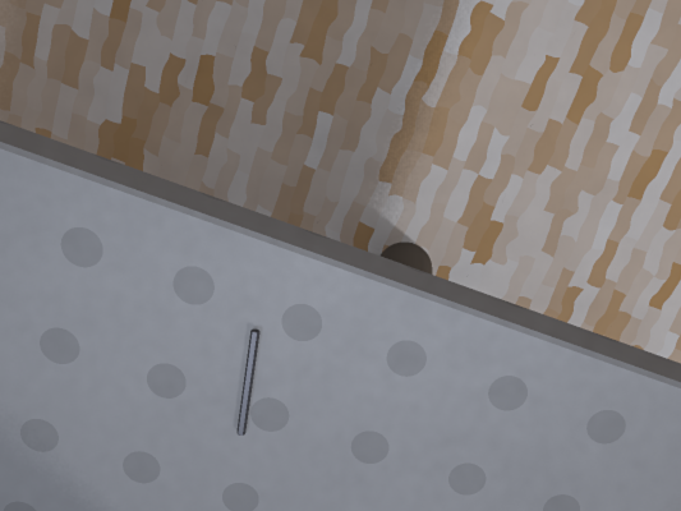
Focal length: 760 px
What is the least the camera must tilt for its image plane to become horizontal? 18 deg
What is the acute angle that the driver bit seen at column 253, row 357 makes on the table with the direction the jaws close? 78 deg
